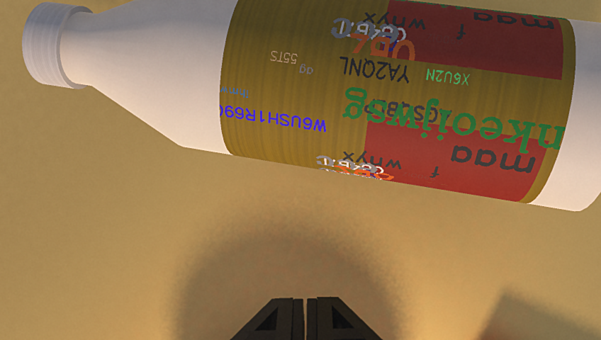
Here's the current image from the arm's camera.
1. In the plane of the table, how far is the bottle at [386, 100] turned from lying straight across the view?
Approx. 8 degrees.
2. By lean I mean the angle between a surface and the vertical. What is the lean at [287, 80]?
Approx. 88 degrees.
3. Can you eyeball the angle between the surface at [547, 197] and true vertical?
Approx. 33 degrees.
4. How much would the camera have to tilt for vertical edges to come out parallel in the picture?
Approx. 77 degrees.
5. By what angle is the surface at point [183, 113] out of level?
Approx. 32 degrees.
